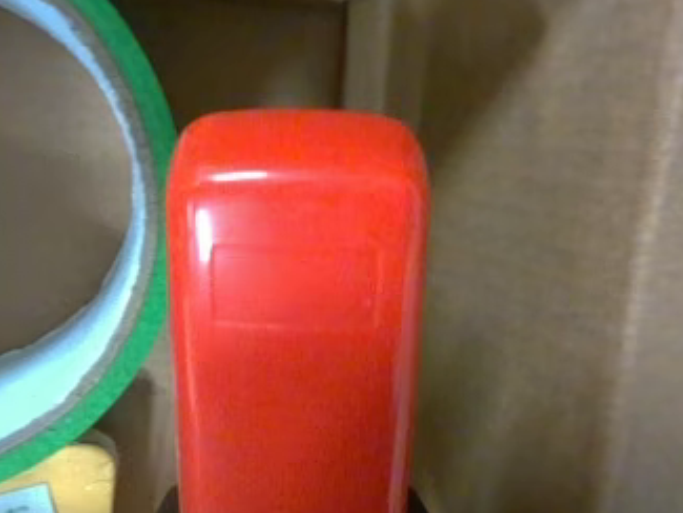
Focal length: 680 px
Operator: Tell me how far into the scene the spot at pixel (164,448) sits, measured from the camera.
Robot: 160 mm
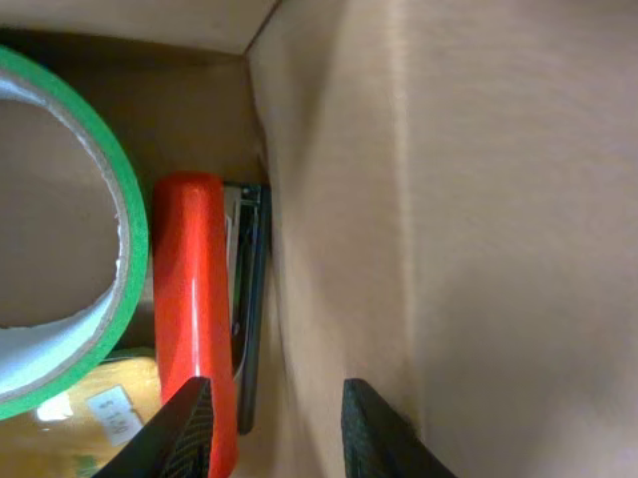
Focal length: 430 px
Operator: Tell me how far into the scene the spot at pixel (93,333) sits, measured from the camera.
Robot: 102 mm
